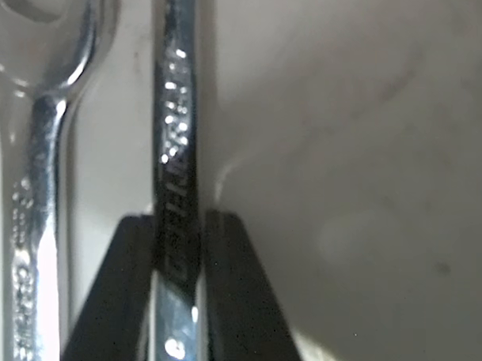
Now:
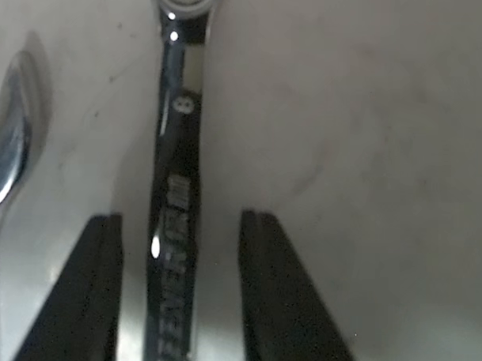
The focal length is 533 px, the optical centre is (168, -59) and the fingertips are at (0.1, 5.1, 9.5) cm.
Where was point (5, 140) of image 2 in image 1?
[76, 19]
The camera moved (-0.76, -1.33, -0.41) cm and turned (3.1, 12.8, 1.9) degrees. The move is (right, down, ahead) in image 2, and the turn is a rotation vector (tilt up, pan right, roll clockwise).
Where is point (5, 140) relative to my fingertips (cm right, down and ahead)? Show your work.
Match in image 1: (76, 19)
Lens distortion: small, but non-square pixels can throw off triangulation
Depth ~ 9.8 cm
Right of the camera ~ -3.0 cm
Down from the camera ~ 3.4 cm
Offset = (right, down, depth) - fingertips = (-3.0, 3.4, 9.8) - (0.1, 5.1, 9.5) = (-3.1, -1.7, 0.3) cm
Is that point where the fingertips would close? maybe
